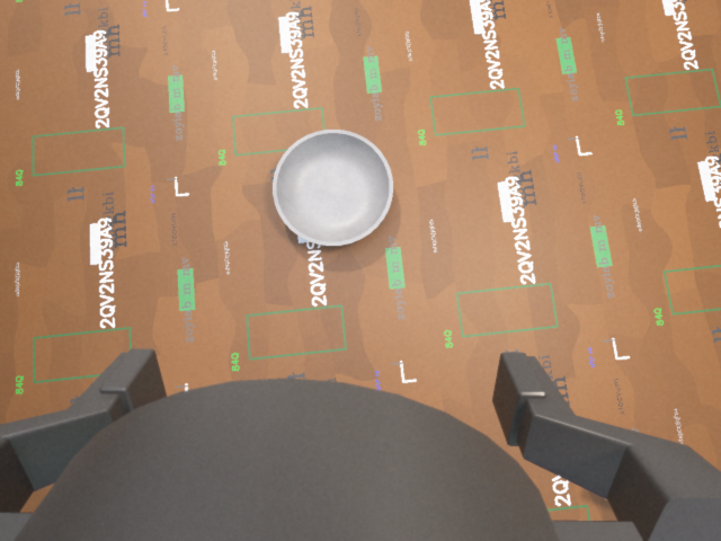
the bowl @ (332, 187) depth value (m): 0.356
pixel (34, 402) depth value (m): 0.337
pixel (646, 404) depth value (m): 0.337
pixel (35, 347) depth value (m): 0.343
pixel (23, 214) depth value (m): 0.357
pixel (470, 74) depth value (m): 0.374
